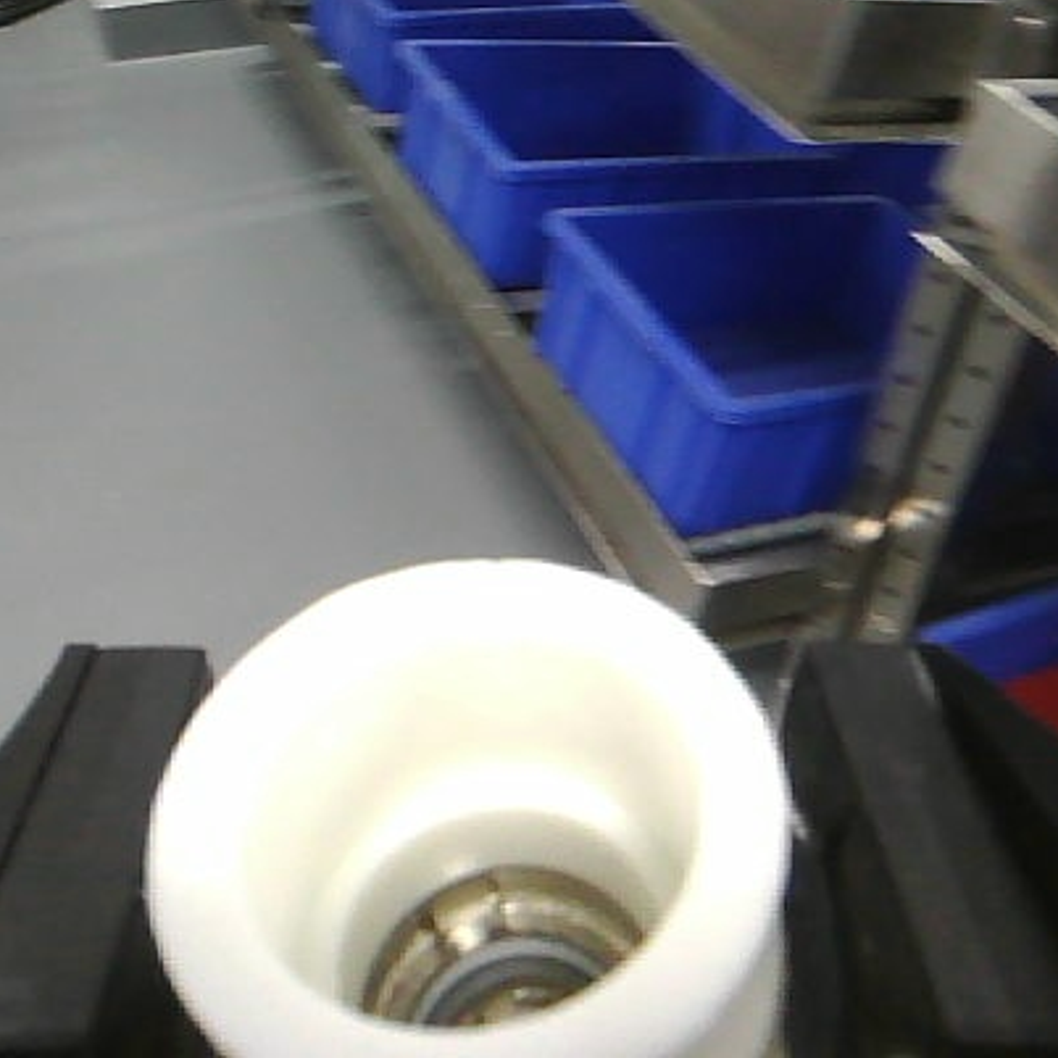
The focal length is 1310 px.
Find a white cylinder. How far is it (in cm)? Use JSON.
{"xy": [451, 722], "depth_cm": 11.4}
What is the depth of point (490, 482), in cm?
174.8
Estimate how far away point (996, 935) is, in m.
0.086
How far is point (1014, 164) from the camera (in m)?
0.779
